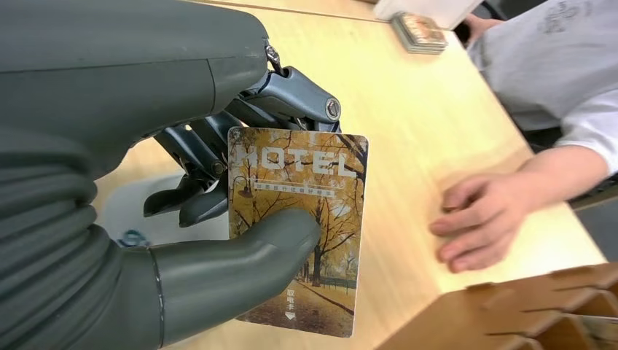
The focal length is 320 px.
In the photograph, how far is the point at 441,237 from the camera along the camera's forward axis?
300 millimetres

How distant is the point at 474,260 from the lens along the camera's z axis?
28.4 cm

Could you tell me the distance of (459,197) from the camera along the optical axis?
31.5 cm

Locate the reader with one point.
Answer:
(124, 212)

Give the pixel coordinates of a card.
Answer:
(336,248)

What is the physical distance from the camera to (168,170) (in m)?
0.200
